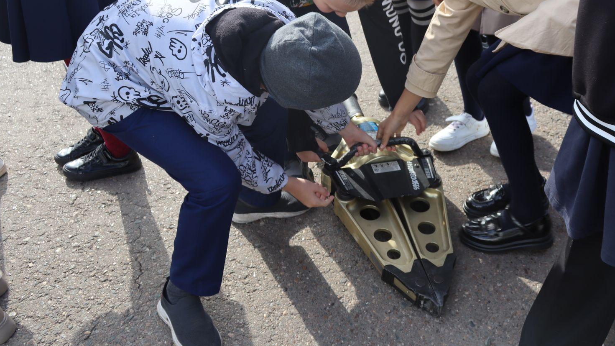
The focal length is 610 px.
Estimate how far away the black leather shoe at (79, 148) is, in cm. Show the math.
Opposite edges: (57, 164), (99, 133)
True size across the line of sight ≈ 24.8 cm
Size in pixels = √((99 − 57)² + (164 − 133)²) = 52 px
Depth = focal length × true size ÷ size in pixels = 610 × 24.8 ÷ 52 = 290.9 cm
